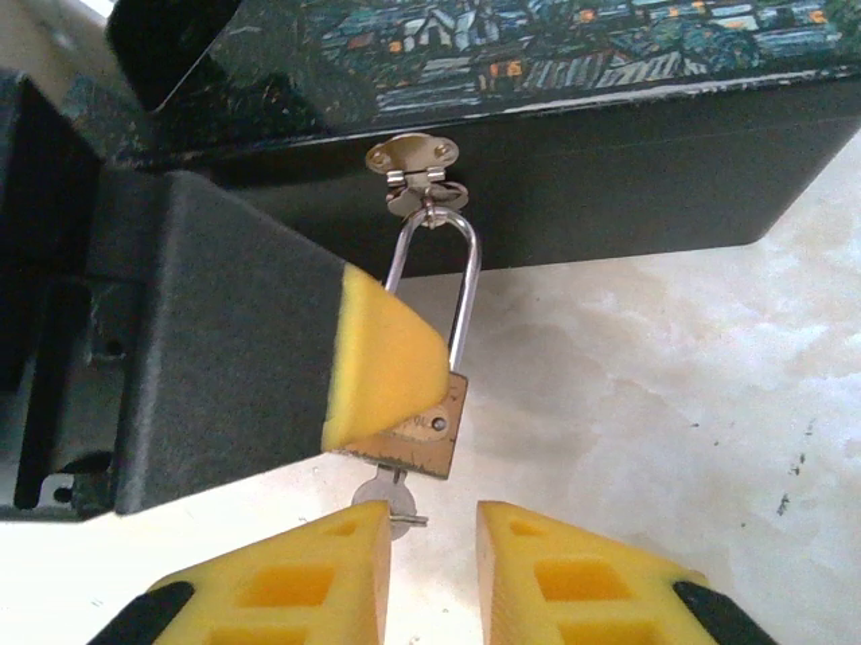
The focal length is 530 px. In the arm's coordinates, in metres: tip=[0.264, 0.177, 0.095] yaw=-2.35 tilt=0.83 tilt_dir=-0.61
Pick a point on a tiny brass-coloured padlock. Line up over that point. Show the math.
Tiny brass-coloured padlock: at (433, 427)
Where the gripper would land: (478, 529)
Error right in the picture ≈ -0.004 m
Error up in the picture ≈ 0.023 m
Picture right, in the arm's axes = (cos(yaw), sin(yaw)) = (cos(-2.35), sin(-2.35)) = (-0.703, -0.711)
Picture up, in the arm's axes = (-sin(yaw), cos(yaw)) = (0.711, -0.703)
Move = error right · picture right + error up · picture up = -0.004 · (-0.703, -0.711) + 0.023 · (0.711, -0.703) = (0.019, -0.013) m
Goal = tip + move = (0.264, 0.177) + (0.019, -0.013) = (0.283, 0.164) m
Distance to move = √(0.019² + (-0.013)²) = 0.023 m
Lined up before the move (within 0.02 m)? 0.023 ≥ 0.02, so no
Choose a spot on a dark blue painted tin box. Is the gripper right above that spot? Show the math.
Dark blue painted tin box: at (606, 176)
Where the gripper would land: (478, 529)
Error right in the picture ≈ 0.044 m
Error up in the picture ≈ 0.092 m
Picture right, in the arm's axes = (cos(yaw), sin(yaw)) = (cos(-2.35), sin(-2.35)) = (-0.703, -0.711)
Picture up, in the arm's axes = (-sin(yaw), cos(yaw)) = (0.711, -0.703)
Move = error right · picture right + error up · picture up = 0.044 · (-0.703, -0.711) + 0.092 · (0.711, -0.703) = (0.034, -0.096) m
Goal = tip + move = (0.264, 0.177) + (0.034, -0.096) = (0.298, 0.081) m
Distance to move = √(0.034² + (-0.096)²) = 0.102 m
Lined up (within 0.02 m)? 0.102 ≥ 0.02, so no
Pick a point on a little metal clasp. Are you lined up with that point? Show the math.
Little metal clasp: at (410, 160)
Where the gripper would land: (478, 529)
Error right in the picture ≈ -0.007 m
Error up in the picture ≈ 0.088 m
Picture right, in the arm's axes = (cos(yaw), sin(yaw)) = (cos(-2.35), sin(-2.35)) = (-0.703, -0.711)
Picture up, in the arm's axes = (-sin(yaw), cos(yaw)) = (0.711, -0.703)
Move = error right · picture right + error up · picture up = -0.007 · (-0.703, -0.711) + 0.088 · (0.711, -0.703) = (0.067, -0.057) m
Goal = tip + move = (0.264, 0.177) + (0.067, -0.057) = (0.331, 0.120) m
Distance to move = √(0.067² + (-0.057)²) = 0.088 m
Lined up (within 0.02 m)? 0.088 ≥ 0.02, so no
